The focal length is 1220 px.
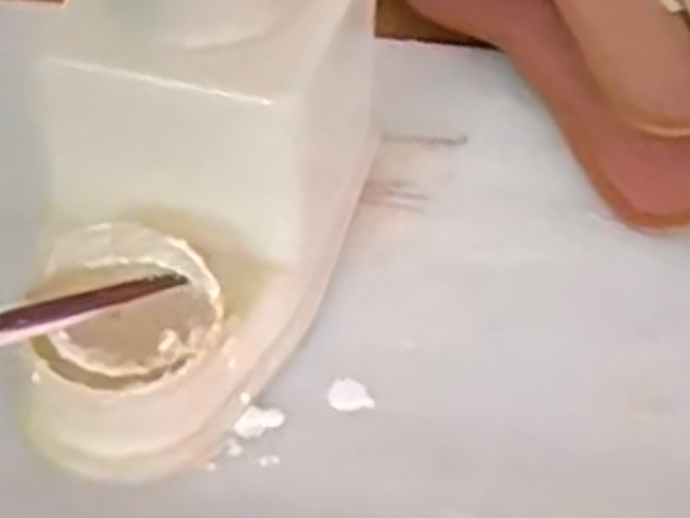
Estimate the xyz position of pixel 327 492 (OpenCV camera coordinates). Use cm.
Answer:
(-0.6, 8.0, 42.6)

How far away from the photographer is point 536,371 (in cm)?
45.4

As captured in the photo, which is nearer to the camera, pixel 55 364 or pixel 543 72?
pixel 55 364

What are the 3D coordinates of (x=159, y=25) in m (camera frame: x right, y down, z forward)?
(-0.063, -0.080, 0.407)

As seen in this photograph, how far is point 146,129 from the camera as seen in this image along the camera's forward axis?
0.425 m

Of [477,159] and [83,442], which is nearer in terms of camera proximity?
[83,442]

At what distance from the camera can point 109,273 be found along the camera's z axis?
433 mm

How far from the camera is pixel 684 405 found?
450 mm

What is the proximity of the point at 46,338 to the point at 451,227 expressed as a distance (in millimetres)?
177

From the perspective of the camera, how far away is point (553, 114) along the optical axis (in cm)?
54.2

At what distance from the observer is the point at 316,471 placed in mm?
430

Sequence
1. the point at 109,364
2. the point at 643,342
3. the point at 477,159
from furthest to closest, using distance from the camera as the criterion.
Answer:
the point at 477,159 > the point at 643,342 > the point at 109,364

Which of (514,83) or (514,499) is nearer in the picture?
(514,499)

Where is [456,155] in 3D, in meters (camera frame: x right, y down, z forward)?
(0.047, -0.045, 0.528)

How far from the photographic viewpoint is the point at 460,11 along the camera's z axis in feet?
1.932

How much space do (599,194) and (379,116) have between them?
0.330 feet

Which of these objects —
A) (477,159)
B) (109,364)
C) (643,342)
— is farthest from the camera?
(477,159)

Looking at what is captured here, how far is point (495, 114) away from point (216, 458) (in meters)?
0.211

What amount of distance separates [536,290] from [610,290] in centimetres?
2.8

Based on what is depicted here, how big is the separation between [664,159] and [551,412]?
0.133 metres

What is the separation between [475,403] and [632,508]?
63mm

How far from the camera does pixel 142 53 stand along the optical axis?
0.412 m

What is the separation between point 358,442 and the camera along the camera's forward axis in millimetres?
436
